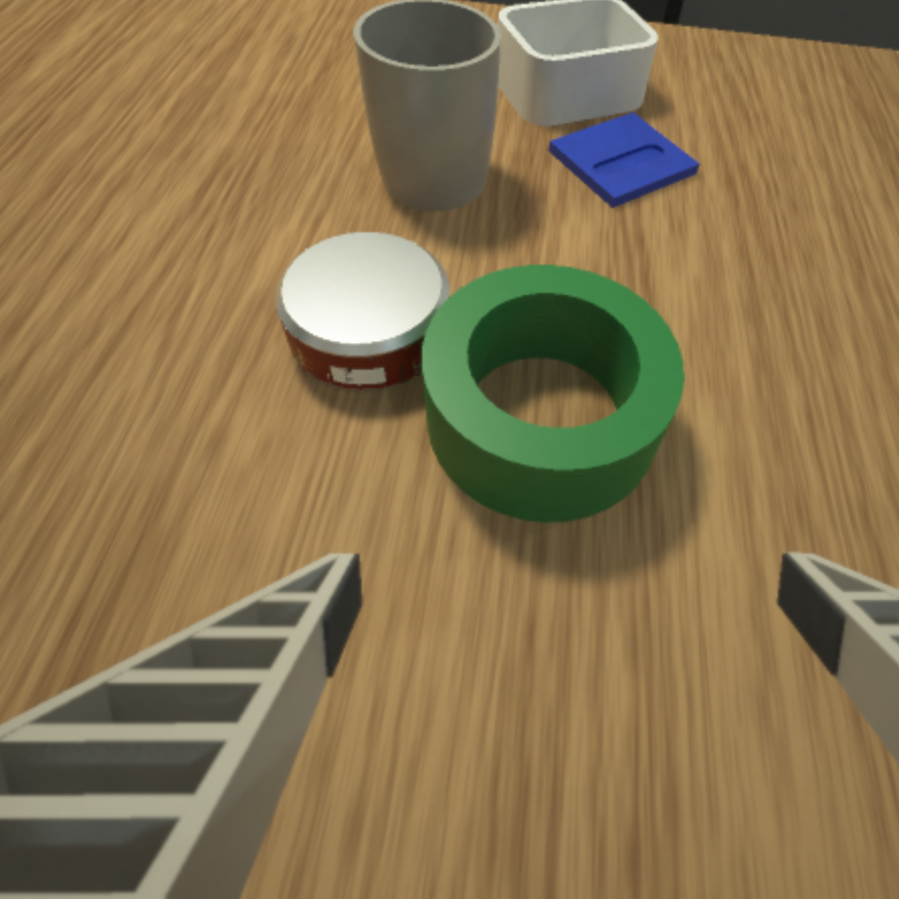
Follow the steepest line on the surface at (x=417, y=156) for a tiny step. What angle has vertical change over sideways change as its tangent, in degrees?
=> 86
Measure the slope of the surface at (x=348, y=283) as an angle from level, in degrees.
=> 0
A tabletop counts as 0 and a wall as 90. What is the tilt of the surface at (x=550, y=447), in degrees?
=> 0
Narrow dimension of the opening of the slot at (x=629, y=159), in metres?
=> 0.015
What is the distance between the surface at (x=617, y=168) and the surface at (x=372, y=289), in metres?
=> 0.212
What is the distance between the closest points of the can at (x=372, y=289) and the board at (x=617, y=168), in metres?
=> 0.139
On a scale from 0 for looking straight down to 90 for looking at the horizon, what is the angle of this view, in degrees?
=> 31
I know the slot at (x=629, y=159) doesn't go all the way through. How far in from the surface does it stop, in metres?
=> 0.004
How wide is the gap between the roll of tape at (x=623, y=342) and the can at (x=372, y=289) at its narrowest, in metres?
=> 0.005
